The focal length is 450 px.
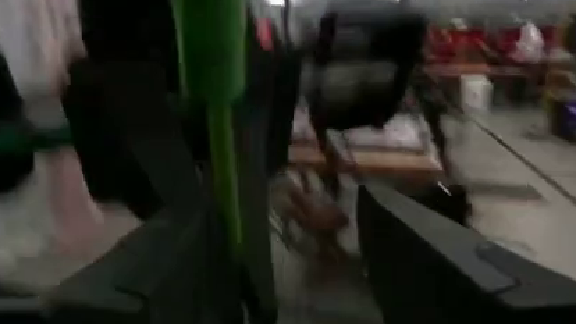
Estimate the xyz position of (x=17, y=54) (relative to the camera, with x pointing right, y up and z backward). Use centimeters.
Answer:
(-168.6, 66.4, -259.7)

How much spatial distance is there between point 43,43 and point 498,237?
10.501 ft

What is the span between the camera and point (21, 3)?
8.572ft

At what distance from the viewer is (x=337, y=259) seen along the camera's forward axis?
90.52 inches

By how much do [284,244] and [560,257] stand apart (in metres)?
1.638

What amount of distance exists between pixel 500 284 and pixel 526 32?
569.7 cm

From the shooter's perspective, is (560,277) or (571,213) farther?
(571,213)

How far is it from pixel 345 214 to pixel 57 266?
173.9cm

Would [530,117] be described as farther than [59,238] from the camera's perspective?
Yes

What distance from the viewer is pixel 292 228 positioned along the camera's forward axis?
220.9 cm

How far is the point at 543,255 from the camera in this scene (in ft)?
9.261

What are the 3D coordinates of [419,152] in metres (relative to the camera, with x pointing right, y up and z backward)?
(0.480, 0.039, -1.740)

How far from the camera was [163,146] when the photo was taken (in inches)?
5.01

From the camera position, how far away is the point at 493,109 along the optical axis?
19.105 feet

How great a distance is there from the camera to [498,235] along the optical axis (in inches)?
120.79

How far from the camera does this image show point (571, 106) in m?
5.168

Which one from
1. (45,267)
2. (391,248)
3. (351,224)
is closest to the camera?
(391,248)

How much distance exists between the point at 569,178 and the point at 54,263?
4.132 m

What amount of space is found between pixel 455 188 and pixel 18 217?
8.403 feet

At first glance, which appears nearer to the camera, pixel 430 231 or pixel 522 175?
pixel 430 231

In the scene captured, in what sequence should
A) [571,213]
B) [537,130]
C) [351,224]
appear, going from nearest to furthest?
[351,224] < [571,213] < [537,130]

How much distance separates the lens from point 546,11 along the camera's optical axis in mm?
4904

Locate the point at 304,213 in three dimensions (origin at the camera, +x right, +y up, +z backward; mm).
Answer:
(67, -237, -2152)
